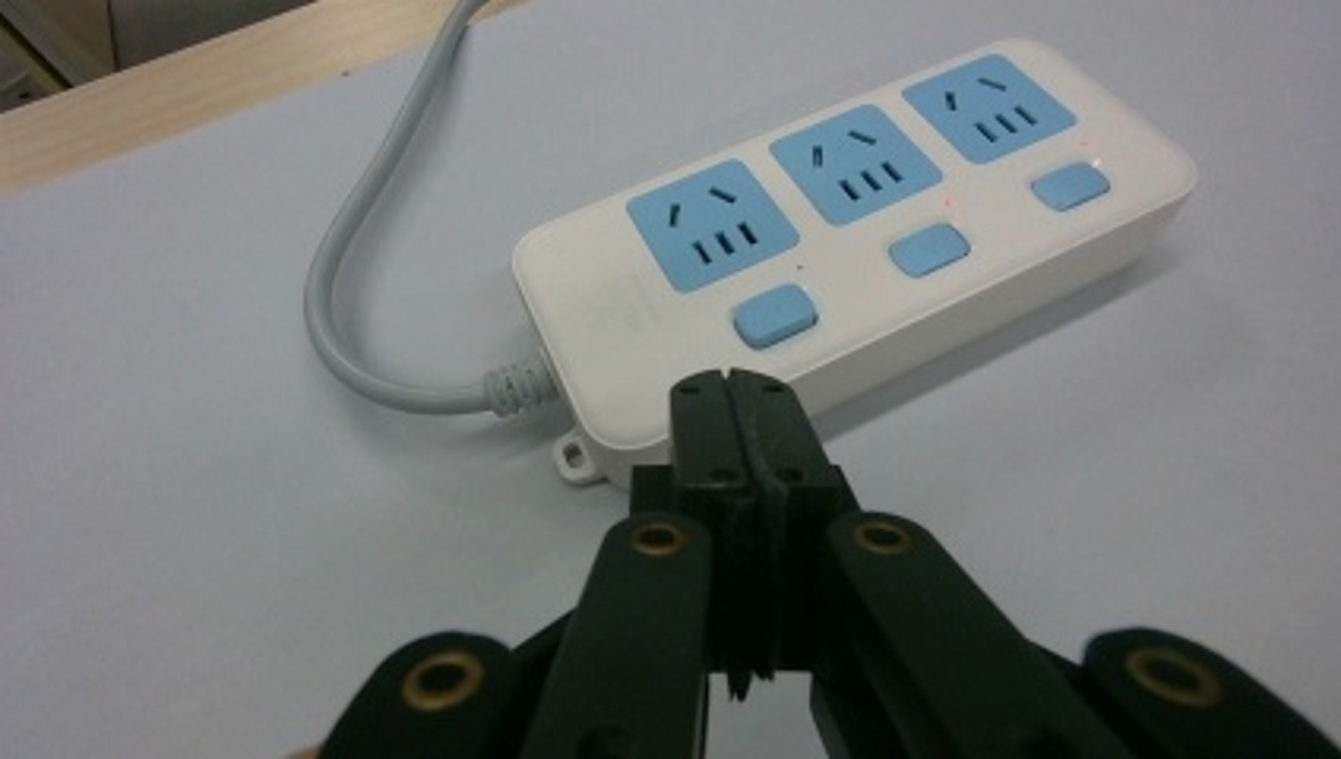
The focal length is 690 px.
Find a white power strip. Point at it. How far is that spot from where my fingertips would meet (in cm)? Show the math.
Where the fingertips would meet: at (729, 425), depth ~ 11.4 cm
White power strip: at (830, 251), depth ~ 16.6 cm
Ahead = object depth - fingertip depth = 16.6 - 11.4 = 5.2 cm
Right of the fingertips ~ 2.9 cm
Down from the fingertips ~ -3.9 cm
Total distance = sqrt(ahead**2 + right**2 + down**2) = sqrt(5.2**2 + 2.9**2 + (-3.9)**2) = 7.1 cm
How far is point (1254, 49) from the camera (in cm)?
23.4
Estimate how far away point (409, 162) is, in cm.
23.8
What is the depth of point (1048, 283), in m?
0.172
